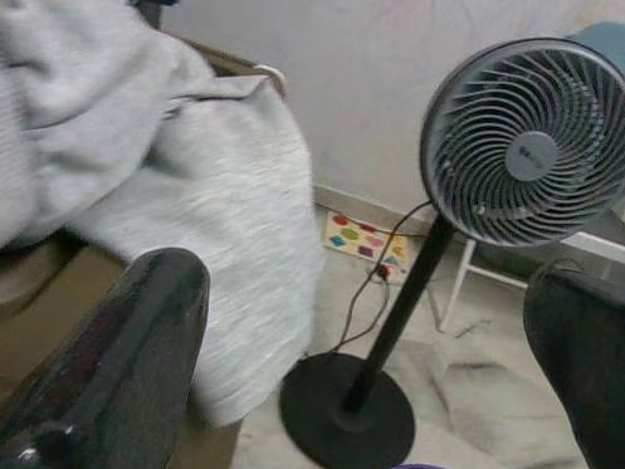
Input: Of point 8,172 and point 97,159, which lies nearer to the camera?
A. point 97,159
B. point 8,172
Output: B
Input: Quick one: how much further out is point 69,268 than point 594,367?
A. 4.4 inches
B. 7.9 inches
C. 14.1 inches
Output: A
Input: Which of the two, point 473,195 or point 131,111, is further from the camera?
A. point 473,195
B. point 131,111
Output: A
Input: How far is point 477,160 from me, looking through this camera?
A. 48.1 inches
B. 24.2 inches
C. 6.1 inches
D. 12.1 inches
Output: B
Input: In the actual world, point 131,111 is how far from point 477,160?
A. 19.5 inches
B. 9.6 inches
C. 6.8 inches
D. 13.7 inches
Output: A
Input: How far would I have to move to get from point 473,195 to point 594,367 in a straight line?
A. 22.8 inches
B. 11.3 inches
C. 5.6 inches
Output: A
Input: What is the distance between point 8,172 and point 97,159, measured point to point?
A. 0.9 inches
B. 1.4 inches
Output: B
